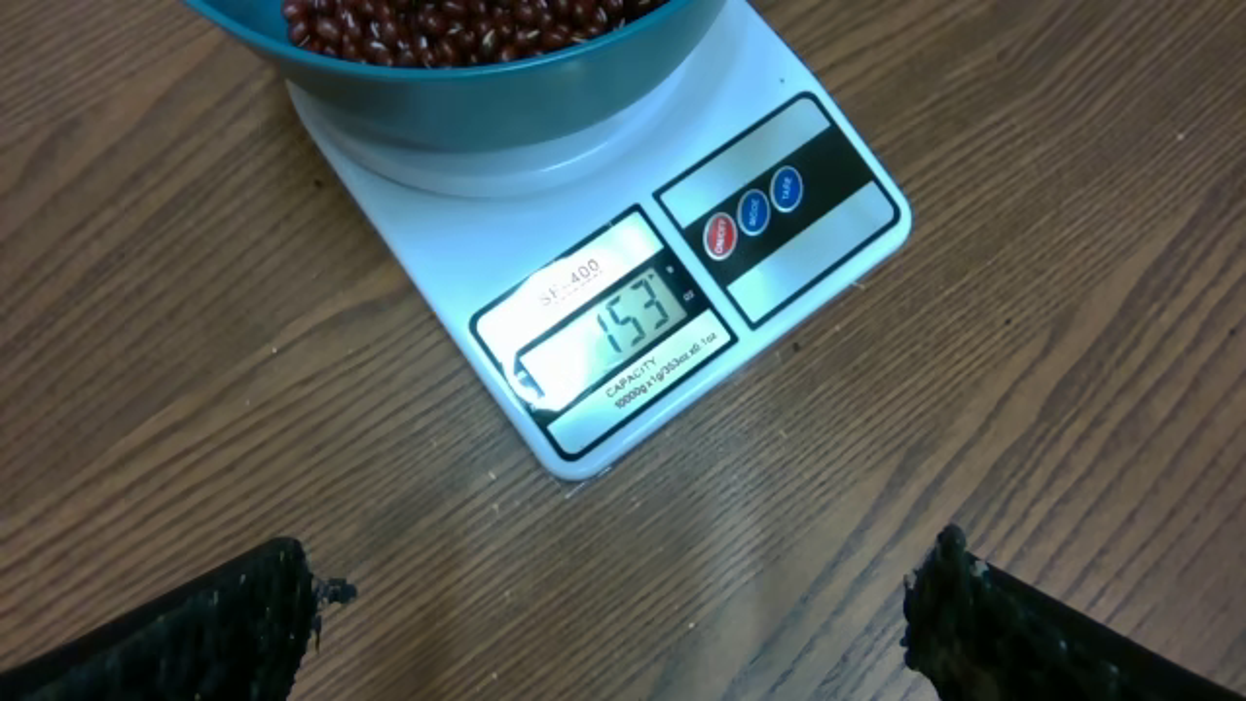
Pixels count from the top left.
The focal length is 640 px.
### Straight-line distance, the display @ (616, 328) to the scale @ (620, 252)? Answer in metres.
0.025 m

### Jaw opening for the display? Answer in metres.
0.021 m

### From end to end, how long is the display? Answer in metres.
0.052 m

